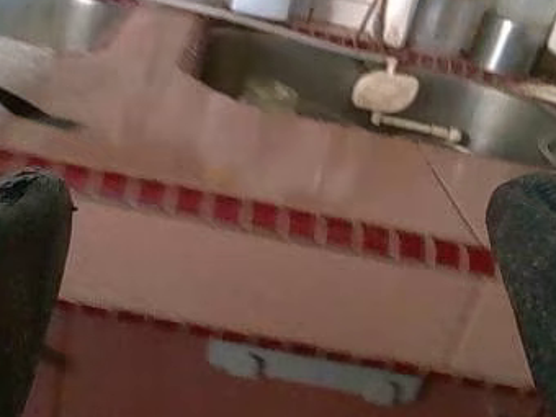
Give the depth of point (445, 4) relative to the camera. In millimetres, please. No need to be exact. 777mm
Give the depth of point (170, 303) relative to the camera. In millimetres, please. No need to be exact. 351mm
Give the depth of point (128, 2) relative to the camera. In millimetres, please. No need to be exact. 712mm
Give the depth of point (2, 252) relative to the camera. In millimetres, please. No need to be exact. 72mm
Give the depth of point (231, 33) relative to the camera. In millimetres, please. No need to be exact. 747mm
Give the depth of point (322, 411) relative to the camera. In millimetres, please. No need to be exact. 466mm
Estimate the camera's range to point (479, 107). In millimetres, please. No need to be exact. 803mm
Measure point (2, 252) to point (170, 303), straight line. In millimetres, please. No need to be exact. 284mm
